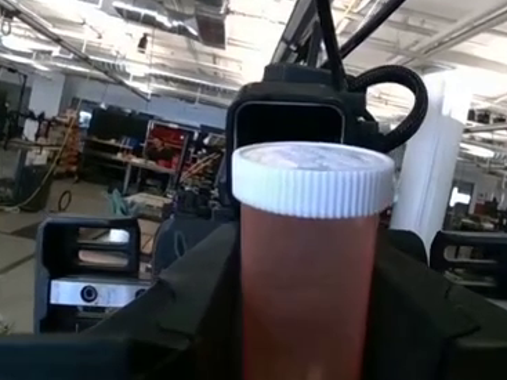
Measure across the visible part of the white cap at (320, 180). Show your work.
True size ≈ 2.7 cm
Edges: (232, 180), (393, 180)
Apparent size = 393 - 232 = 161 px
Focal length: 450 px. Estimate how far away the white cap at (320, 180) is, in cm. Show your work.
Depth = focal length × true size / apparent size = 450 × 2.7 / 161 = 7.5 cm
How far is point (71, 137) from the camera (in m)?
5.822
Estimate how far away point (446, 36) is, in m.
4.321
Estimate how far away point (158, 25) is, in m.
5.390
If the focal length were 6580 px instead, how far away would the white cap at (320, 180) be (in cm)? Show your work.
Depth = focal length × true size / apparent size = 6580 × 2.7 / 161 = 110.3 cm
